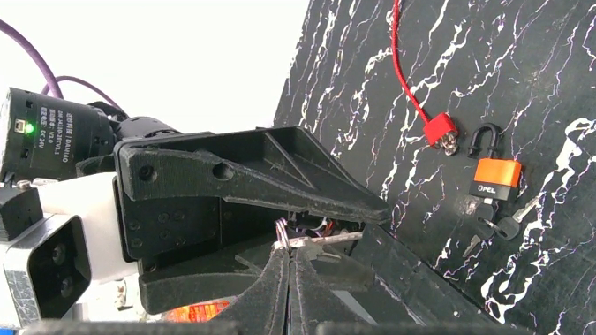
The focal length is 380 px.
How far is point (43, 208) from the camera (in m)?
0.170
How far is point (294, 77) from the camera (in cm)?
79.1
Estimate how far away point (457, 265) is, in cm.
45.1
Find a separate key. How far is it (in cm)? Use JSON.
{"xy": [508, 224], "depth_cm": 40.0}
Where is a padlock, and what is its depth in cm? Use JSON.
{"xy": [498, 171], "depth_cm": 39.8}
